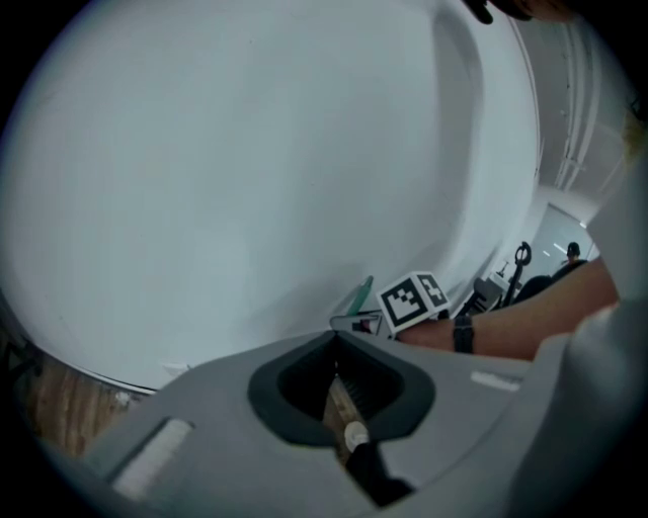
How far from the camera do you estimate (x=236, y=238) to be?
0.18m

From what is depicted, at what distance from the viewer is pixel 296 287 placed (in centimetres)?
25.8

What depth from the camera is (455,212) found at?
1.113 feet

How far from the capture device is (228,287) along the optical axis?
0.683 feet

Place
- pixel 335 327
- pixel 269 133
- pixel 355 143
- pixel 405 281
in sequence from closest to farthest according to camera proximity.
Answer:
pixel 269 133 → pixel 355 143 → pixel 405 281 → pixel 335 327

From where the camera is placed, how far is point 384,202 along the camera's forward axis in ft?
0.78

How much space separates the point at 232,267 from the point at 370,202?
8.96 inches

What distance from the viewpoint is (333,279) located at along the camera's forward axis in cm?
28.3

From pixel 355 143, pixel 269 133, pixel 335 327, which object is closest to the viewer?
pixel 269 133

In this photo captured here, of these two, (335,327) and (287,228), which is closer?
(287,228)

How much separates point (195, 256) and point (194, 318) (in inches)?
5.16

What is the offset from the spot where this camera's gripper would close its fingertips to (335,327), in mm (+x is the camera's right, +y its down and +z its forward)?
(6, 86, 179)

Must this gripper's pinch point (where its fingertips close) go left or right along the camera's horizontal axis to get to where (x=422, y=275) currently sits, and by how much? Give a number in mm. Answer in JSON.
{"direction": "right", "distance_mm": 133}

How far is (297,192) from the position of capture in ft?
0.59

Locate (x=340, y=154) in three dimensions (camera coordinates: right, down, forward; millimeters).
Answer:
(15, -132, 173)

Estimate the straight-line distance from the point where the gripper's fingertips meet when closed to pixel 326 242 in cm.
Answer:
14.8

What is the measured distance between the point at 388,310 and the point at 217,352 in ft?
1.22

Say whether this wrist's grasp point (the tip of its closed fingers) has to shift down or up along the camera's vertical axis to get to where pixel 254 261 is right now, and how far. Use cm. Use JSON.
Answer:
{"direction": "up", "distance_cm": 4.8}

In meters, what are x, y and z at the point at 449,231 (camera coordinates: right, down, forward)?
(0.345, -0.076, 0.370)

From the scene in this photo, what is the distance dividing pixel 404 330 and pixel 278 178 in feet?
0.86

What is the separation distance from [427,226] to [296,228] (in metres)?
0.30

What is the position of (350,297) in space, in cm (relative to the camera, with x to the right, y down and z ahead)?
(4.9, 9.0, 33.2)

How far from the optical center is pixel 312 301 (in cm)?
29.2

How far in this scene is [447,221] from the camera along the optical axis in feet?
1.12

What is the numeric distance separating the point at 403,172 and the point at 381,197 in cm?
6.0

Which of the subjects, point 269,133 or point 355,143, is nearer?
point 269,133

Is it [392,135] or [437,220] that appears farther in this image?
[437,220]
